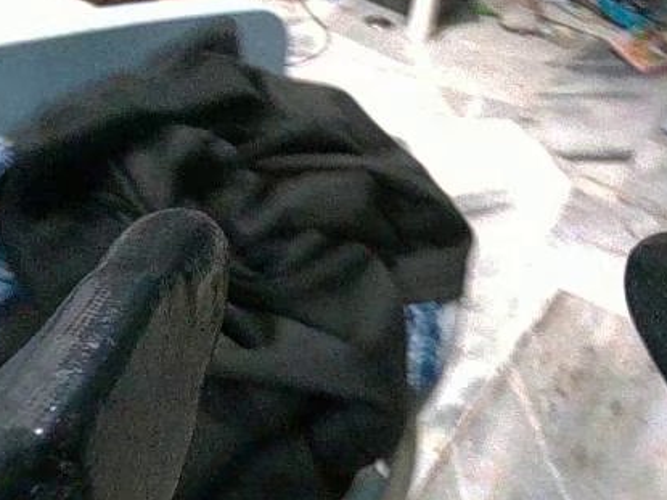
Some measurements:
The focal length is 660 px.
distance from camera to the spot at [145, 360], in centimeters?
About 7.1 centimeters
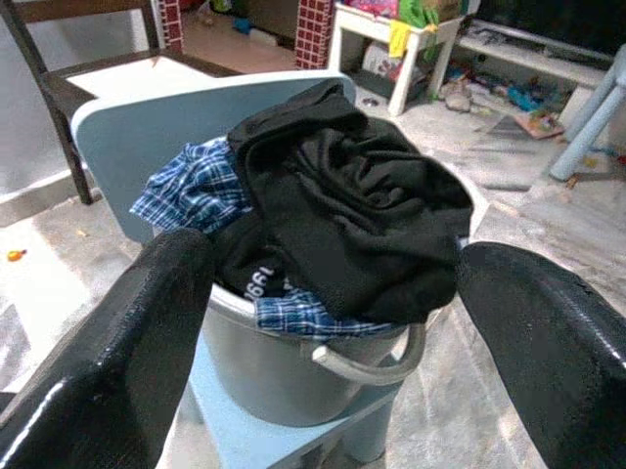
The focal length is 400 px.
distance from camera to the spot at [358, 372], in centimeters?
About 32.7 centimeters
